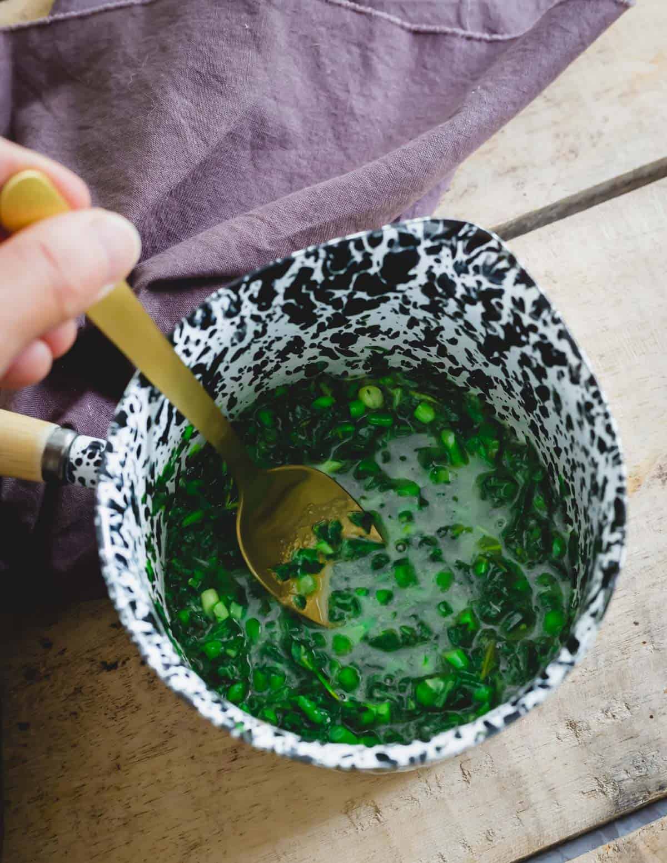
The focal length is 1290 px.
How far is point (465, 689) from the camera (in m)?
0.390
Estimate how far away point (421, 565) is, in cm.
42.3
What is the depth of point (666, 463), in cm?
45.7
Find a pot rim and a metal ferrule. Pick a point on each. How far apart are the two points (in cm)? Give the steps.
Pot rim: at (354, 752), depth ≈ 33.4 cm
Metal ferrule: at (57, 455), depth ≈ 36.4 cm
Gap across the image ≈ 11.3 cm
Depth gap = 36.4 - 33.4 = 3.0 cm
Total distance = √(gap across the image² + depth gap²) = √(11.3² + 3.0²) = 11.7 cm
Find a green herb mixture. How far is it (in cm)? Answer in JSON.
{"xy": [391, 595], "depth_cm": 41.9}
